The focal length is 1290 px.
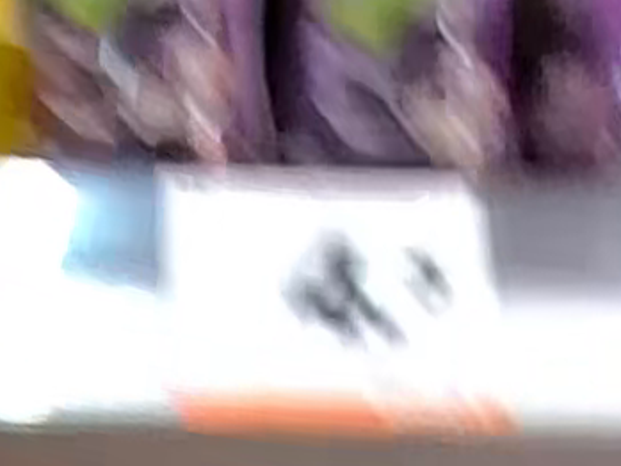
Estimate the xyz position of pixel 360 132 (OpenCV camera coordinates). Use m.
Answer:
(0.013, -0.027, 0.350)

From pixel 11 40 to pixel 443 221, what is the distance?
124 millimetres

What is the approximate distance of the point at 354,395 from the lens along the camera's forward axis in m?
0.32

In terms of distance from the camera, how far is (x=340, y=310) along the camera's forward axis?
32.7 cm

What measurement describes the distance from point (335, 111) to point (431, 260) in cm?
4.9

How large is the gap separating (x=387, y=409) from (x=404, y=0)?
0.11m

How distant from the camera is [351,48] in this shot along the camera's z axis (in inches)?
13.95

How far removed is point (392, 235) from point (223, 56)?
65 millimetres

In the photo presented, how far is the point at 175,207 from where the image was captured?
0.33 m

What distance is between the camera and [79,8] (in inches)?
13.31

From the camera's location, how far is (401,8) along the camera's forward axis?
35.6 cm

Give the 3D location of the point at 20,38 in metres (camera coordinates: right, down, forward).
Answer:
(-0.078, -0.052, 0.339)

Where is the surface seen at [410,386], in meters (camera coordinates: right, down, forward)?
(0.024, 0.037, 0.327)

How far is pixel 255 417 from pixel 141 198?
6.2cm

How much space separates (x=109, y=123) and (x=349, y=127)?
6.6 centimetres

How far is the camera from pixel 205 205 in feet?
1.08

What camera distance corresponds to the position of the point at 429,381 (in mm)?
329

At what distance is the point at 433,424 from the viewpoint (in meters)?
0.33
